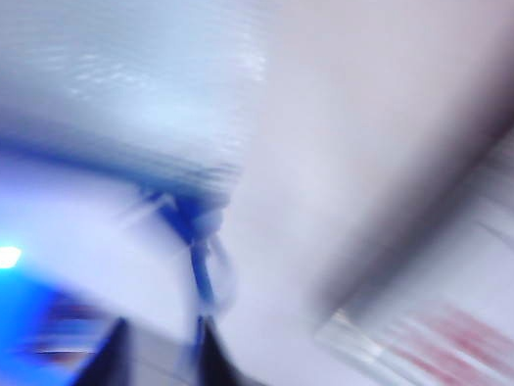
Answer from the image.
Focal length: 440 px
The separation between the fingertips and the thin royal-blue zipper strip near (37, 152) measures 11.8 centimetres.
